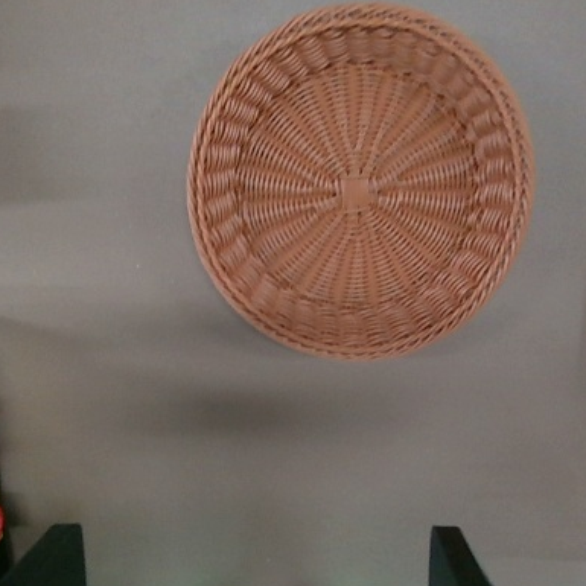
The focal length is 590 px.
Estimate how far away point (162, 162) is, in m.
0.548
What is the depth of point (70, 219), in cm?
56.6
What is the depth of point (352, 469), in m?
0.634
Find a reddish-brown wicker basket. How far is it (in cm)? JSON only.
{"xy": [359, 184], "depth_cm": 53.5}
